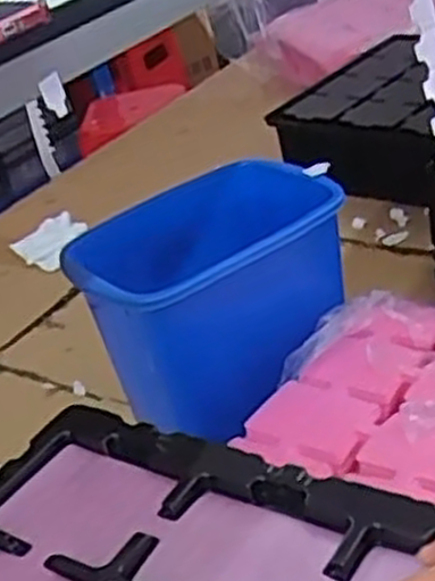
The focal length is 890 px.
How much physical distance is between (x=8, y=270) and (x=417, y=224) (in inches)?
23.74

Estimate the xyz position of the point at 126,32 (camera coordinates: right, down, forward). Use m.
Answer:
(-0.065, -0.186, 0.664)

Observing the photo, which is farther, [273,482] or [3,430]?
[3,430]

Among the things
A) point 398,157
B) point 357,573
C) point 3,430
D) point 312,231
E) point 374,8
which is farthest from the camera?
point 374,8

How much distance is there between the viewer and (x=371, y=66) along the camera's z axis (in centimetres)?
144.6

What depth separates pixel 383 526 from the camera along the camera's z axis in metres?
0.438

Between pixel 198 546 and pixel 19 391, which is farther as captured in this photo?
pixel 19 391

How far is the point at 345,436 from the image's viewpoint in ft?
2.273

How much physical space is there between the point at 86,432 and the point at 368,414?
0.258 metres

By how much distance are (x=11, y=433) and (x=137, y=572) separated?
633 millimetres

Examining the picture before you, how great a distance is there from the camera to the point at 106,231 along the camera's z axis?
86.7cm

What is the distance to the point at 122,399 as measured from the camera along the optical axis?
1.042m

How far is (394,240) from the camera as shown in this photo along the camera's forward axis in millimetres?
1182

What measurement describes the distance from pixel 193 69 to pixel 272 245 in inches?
78.55

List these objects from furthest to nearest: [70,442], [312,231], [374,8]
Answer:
[374,8], [312,231], [70,442]

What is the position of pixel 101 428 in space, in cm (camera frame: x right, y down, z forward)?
(-7.1, 8.5, 55.4)

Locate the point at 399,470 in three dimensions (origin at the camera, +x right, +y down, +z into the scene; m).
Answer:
(0.133, 0.132, 0.643)

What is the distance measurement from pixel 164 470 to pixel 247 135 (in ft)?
4.285

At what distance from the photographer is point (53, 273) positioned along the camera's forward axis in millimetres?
1299

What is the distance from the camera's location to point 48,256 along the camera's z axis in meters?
1.335

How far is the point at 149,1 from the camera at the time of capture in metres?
0.675

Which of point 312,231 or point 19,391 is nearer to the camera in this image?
point 312,231

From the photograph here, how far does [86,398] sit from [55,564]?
1.873 ft
